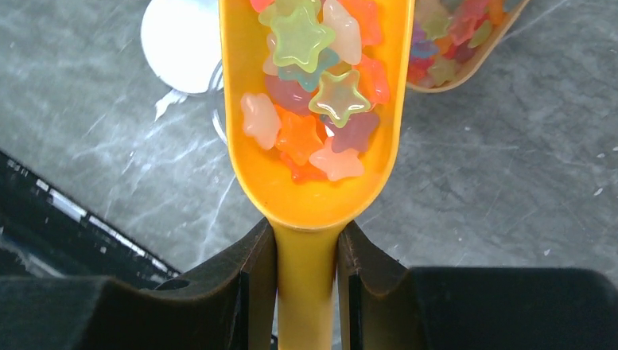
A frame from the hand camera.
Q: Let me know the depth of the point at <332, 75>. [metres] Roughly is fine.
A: 0.12m
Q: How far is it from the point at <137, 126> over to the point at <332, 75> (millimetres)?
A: 232mm
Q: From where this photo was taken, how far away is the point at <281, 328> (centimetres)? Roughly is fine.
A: 14cm
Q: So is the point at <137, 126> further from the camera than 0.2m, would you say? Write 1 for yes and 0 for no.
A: 1
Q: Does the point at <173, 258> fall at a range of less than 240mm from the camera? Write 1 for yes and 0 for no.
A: 0
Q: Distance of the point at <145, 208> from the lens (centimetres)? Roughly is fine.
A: 30cm
